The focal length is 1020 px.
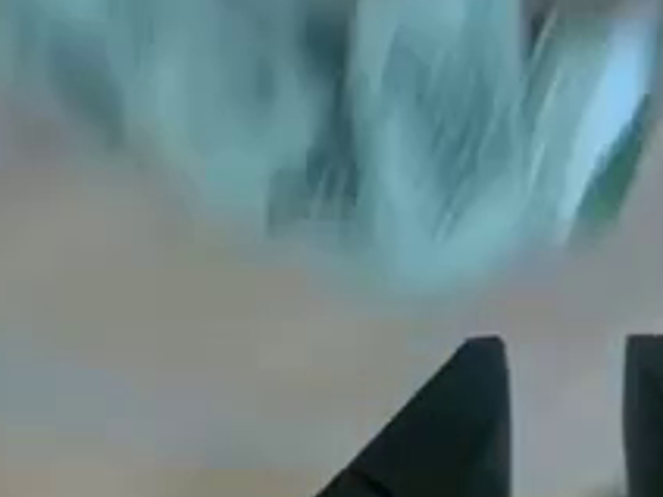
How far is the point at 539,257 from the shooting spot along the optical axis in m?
0.20

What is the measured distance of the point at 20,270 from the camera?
189 millimetres

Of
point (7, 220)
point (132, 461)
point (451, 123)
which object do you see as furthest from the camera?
point (132, 461)

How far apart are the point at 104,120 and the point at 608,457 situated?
5.63 inches

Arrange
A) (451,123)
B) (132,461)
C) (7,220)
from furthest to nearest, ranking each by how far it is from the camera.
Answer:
(132,461), (7,220), (451,123)

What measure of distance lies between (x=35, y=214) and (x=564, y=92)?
9.3 cm

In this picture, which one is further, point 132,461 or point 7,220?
point 132,461

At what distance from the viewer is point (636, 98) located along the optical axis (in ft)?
0.54

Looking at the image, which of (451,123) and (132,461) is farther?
(132,461)

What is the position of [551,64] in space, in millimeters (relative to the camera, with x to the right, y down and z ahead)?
(35, -30, 158)

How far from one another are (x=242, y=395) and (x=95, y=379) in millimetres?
29

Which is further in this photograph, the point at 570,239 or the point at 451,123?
the point at 570,239

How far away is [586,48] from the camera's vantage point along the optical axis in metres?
0.16

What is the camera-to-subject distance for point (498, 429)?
83 millimetres

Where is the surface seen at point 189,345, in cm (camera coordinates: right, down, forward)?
(-2.7, 1.9, 20.3)

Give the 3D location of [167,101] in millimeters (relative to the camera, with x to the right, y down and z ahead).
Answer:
(-25, -23, 159)

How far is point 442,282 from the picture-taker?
0.19 m

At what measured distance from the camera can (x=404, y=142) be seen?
0.16 metres

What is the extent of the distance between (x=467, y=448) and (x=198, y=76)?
0.10m

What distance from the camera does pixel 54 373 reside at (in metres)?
0.20

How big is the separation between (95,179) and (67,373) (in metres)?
0.04

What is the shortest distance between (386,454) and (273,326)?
0.12 m

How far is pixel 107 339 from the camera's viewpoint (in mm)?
200
